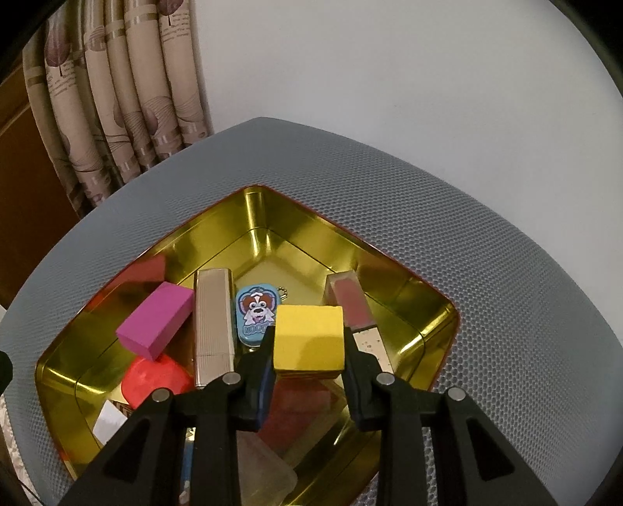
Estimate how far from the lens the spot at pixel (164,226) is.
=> 336 mm
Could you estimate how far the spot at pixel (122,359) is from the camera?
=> 200 mm
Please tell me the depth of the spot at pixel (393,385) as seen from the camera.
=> 70 mm
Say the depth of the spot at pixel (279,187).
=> 379 mm
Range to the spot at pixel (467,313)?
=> 252 mm
